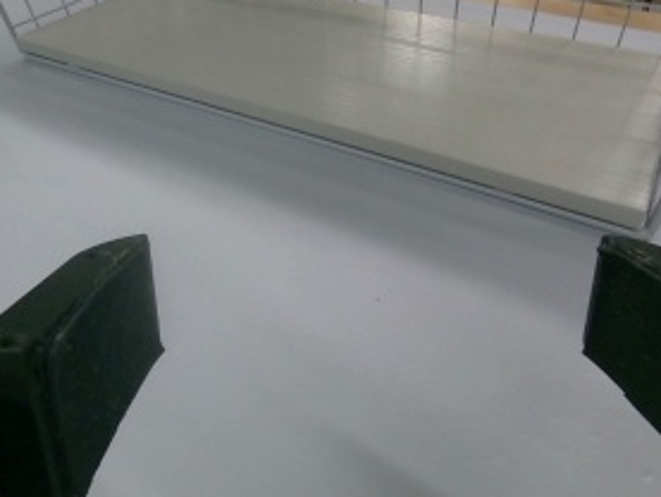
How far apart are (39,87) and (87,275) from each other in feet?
1.099

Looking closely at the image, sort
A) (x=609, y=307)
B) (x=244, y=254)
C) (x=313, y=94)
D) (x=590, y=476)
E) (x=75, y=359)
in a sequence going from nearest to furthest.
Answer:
(x=75, y=359) → (x=609, y=307) → (x=590, y=476) → (x=244, y=254) → (x=313, y=94)

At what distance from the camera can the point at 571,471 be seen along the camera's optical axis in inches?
5.47

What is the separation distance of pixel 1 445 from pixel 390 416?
111 millimetres

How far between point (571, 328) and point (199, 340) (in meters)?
0.128

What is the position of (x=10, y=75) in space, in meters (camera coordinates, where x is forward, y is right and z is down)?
(0.372, -0.228, -0.124)

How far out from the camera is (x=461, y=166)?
233mm

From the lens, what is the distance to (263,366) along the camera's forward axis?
0.173 m

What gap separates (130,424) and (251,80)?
21.1 cm

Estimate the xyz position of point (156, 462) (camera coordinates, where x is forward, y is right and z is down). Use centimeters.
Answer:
(15.2, -5.1, 6.2)

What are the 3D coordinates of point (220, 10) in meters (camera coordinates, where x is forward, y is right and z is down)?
(0.398, -0.084, -0.183)

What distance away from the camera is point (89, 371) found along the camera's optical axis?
0.241 ft

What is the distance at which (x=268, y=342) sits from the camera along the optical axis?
180mm

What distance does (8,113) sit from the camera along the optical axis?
326 millimetres

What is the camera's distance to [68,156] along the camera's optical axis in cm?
28.2

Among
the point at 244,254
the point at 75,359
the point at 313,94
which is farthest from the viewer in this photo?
the point at 313,94

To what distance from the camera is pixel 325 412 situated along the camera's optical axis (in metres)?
0.159

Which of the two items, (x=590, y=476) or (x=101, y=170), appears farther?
(x=101, y=170)

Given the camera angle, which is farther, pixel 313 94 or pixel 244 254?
pixel 313 94

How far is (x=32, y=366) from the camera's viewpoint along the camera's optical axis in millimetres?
63

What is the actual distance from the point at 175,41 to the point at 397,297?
0.876ft

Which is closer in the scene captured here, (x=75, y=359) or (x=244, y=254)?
(x=75, y=359)
